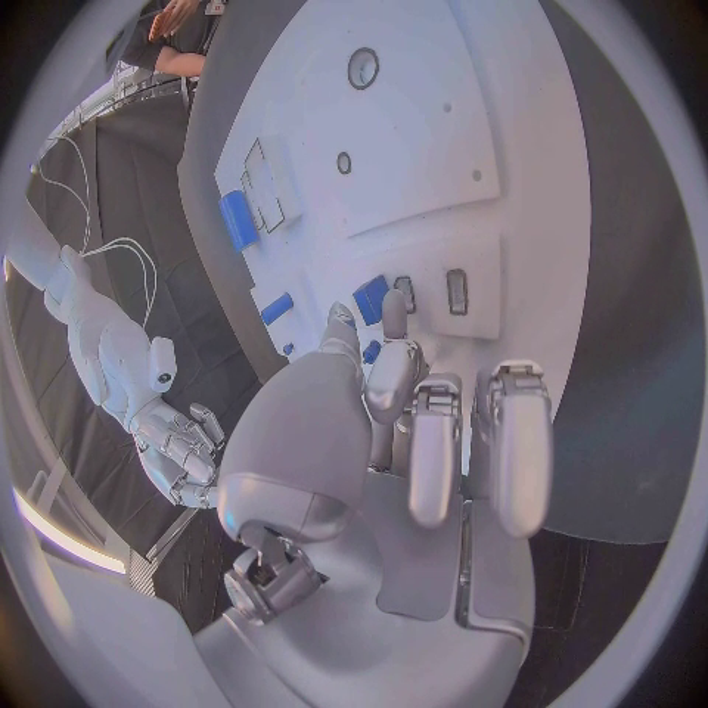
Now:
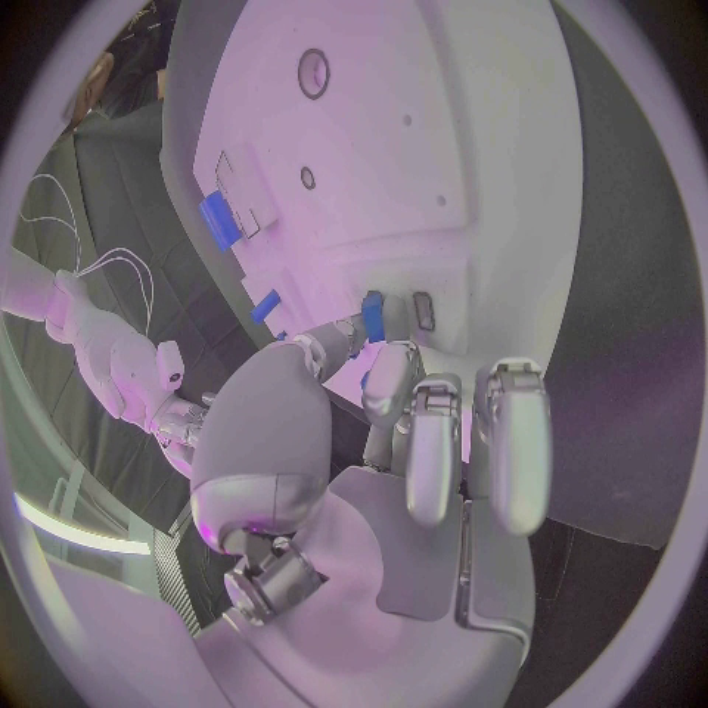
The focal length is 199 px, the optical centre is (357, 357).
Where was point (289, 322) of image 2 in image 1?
[298, 330]
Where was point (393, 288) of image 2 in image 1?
[424, 269]
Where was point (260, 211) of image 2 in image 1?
[286, 202]
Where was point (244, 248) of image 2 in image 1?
[257, 253]
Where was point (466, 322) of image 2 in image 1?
[499, 300]
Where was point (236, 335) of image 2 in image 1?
[235, 359]
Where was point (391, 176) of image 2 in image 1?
[430, 155]
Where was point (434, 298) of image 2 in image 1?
[468, 276]
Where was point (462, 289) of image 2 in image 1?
[496, 263]
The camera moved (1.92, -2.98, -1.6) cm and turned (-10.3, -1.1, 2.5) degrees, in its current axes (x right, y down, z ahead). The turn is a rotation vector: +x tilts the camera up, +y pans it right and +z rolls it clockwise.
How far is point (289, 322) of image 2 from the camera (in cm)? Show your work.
Match in image 1: (298, 330)
Lens distortion: small
Corrected for the turn = (298, 330) rotated by (10.3, 1.1, -2.5) degrees = (298, 295)
Shift in y = 295 - 322 = -27 px
Pixels from centre = 295 - 357 = -62 px
Depth = (focal length * move down - pixels from centre * move ahead) / shift = (199 * (-2.98) - (-62) * (-1.6)) / (-27) = (-593.02 - 99.2) / (-27) = -692.22 / (-27) = 25.6 cm
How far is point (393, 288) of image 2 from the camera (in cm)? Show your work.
Match in image 1: (424, 269)
Lens distortion: too large to triangulate
Depth by eye: about 12.2 cm
